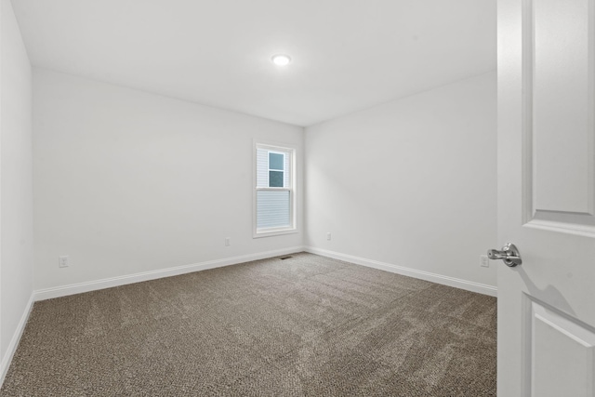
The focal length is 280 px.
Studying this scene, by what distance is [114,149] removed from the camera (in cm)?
337

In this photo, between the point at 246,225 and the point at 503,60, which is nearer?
the point at 503,60

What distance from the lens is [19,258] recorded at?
229 cm

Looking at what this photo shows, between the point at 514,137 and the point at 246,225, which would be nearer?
the point at 514,137

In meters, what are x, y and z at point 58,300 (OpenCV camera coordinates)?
(-2.51, 1.07, 2.90)

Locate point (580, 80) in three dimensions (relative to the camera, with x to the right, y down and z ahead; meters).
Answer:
(0.63, -0.26, 0.62)

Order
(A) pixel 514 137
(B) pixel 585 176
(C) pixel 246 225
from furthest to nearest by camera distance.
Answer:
(C) pixel 246 225 > (A) pixel 514 137 > (B) pixel 585 176

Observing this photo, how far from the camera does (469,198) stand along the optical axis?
10.5ft

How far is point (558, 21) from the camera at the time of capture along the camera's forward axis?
0.67m

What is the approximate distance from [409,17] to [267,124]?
121 inches

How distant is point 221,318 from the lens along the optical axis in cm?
249

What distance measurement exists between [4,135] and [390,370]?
2917 mm

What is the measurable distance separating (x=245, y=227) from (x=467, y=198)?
318cm

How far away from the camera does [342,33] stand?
2324mm

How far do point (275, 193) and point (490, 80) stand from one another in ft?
11.5

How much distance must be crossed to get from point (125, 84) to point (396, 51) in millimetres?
3109

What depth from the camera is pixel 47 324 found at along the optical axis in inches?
92.6

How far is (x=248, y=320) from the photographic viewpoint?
246 cm

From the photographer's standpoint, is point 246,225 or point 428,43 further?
point 246,225

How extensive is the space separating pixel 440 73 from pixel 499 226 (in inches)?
111

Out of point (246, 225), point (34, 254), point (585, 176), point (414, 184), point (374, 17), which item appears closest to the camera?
point (585, 176)

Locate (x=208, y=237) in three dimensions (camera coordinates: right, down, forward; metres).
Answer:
(-1.34, 0.59, 4.18)

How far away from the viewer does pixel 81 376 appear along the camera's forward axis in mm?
1696
